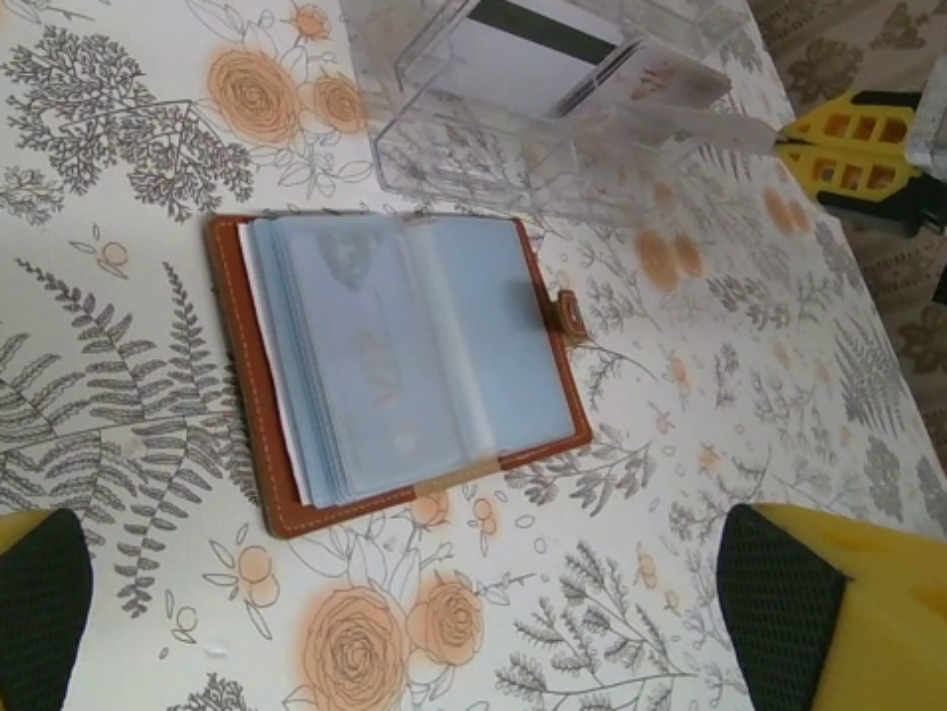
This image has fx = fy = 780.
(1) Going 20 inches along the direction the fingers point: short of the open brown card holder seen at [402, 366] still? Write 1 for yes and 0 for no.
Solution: 0
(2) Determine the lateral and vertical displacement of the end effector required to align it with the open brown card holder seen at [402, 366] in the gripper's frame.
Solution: 0.1 inches right, then 3.2 inches down
